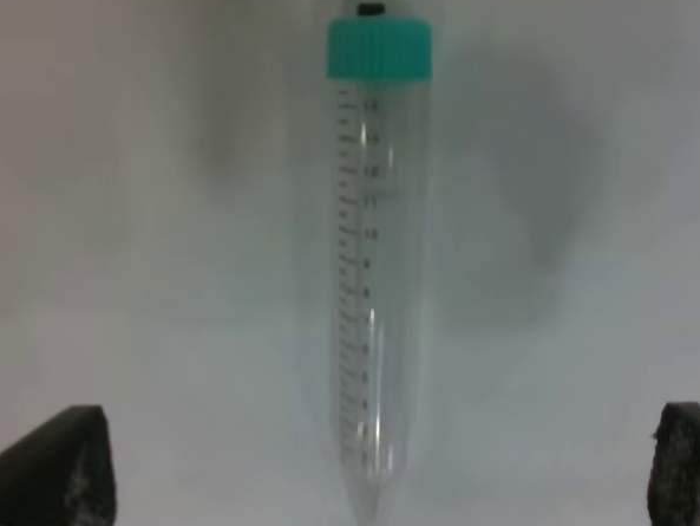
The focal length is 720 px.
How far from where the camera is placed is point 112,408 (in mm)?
174

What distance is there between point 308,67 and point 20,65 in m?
0.062

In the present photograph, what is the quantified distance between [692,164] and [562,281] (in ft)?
0.121

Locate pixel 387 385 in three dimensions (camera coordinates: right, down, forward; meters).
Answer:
(0.009, 0.029, 0.170)

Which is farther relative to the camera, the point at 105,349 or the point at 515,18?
the point at 105,349

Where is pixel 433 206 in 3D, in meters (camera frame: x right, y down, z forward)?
(0.019, -0.013, 0.160)

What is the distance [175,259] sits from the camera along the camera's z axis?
165 mm

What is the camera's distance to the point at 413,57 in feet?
0.475

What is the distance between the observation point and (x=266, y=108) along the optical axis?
0.513 ft

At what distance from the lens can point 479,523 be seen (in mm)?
177

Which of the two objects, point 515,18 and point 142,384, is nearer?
point 515,18

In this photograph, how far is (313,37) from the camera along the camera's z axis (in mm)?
153

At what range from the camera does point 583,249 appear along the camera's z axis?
6.32 inches

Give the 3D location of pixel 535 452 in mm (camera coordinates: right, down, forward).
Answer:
(44, 45, 172)

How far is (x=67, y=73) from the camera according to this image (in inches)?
6.17

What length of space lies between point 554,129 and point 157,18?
8.7 cm

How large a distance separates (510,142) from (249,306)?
2.73 inches

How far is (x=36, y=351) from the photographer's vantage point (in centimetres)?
17.1

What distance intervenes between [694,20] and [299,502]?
140mm

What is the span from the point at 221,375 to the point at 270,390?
1.2cm
